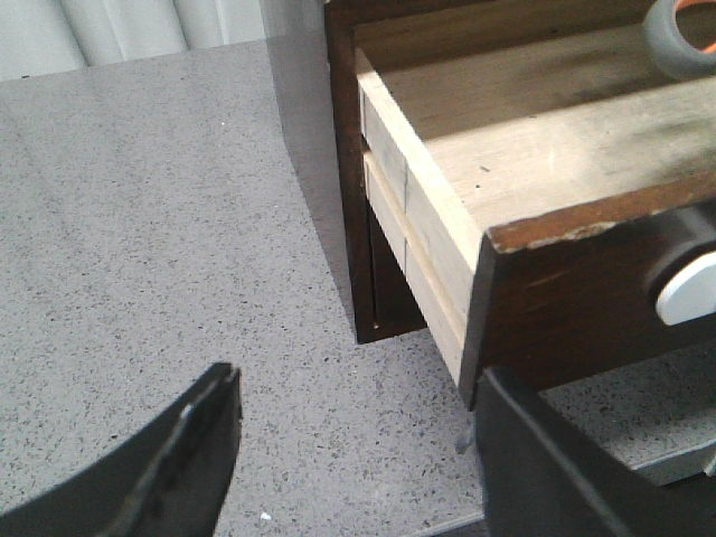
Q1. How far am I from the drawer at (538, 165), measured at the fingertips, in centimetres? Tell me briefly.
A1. Measured from the fingertips, the drawer is 20.2 cm away.

